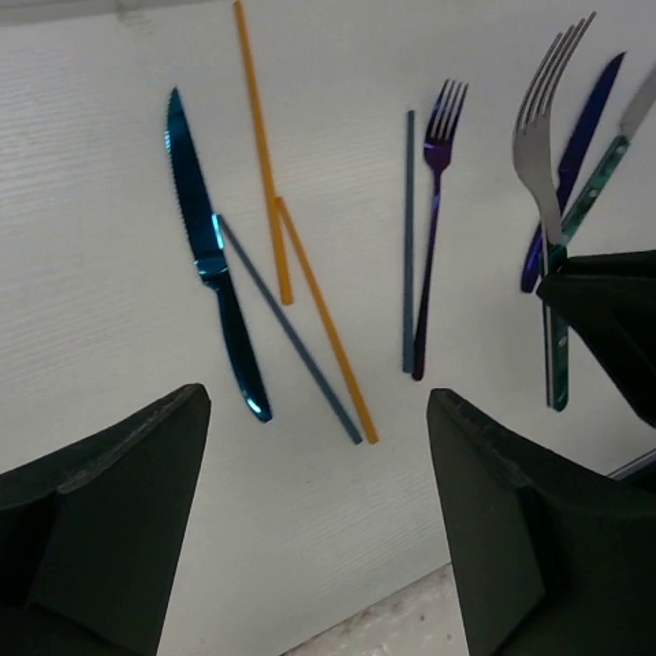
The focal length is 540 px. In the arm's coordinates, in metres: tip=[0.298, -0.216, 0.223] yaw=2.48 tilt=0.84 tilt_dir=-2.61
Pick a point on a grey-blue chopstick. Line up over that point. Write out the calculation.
Grey-blue chopstick: pixel (290, 331)
Going straight down, the gripper lands at: (204, 326)
Offset right in the image ≈ 0.057 m
Offset up in the image ≈ -0.005 m
Image right, in the arm's axes = (cos(yaw), sin(yaw)) = (cos(2.48), sin(2.48)) = (-0.789, 0.614)
Image up, in the arm's axes = (-sin(yaw), cos(yaw)) = (-0.614, -0.789)
Move = offset right * image right + offset up * image up = 0.057 * (-0.789, 0.614) + (-0.005) * (-0.614, -0.789) = (-0.042, 0.039) m
Target = tip + move = (0.298, -0.216) + (-0.042, 0.039) = (0.256, -0.177) m
Distance to move = sqrt((-0.042)^2 + 0.039^2) = 0.057 m
Lined up already (within 0.02 m)? 0.057 >= 0.02, so no
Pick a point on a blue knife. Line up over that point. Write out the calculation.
Blue knife: pixel (201, 222)
Going straight down, the gripper lands at: (204, 326)
Offset right in the image ≈ -0.001 m
Offset up in the image ≈ 0.065 m
Image right, in the arm's axes = (cos(yaw), sin(yaw)) = (cos(2.48), sin(2.48)) = (-0.789, 0.614)
Image up, in the arm's axes = (-sin(yaw), cos(yaw)) = (-0.614, -0.789)
Move = offset right * image right + offset up * image up = -0.001 * (-0.789, 0.614) + 0.065 * (-0.614, -0.789) = (-0.039, -0.052) m
Target = tip + move = (0.298, -0.216) + (-0.039, -0.052) = (0.259, -0.268) m
Distance to move = sqrt((-0.039)^2 + (-0.052)^2) = 0.065 m
Lined up already (within 0.02 m)? 0.065 >= 0.02, so no
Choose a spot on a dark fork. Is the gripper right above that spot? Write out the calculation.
Dark fork: pixel (450, 101)
Going straight down, the gripper lands at: (204, 326)
Offset right in the image ≈ 0.176 m
Offset up in the image ≈ 0.158 m
Image right, in the arm's axes = (cos(yaw), sin(yaw)) = (cos(2.48), sin(2.48)) = (-0.789, 0.614)
Image up, in the arm's axes = (-sin(yaw), cos(yaw)) = (-0.614, -0.789)
Move = offset right * image right + offset up * image up = 0.176 * (-0.789, 0.614) + 0.158 * (-0.614, -0.789) = (-0.236, -0.017) m
Target = tip + move = (0.298, -0.216) + (-0.236, -0.017) = (0.062, -0.233) m
Distance to move = sqrt((-0.236)^2 + (-0.017)^2) = 0.237 m
Lined up (within 0.02 m)? 0.237 >= 0.02, so no
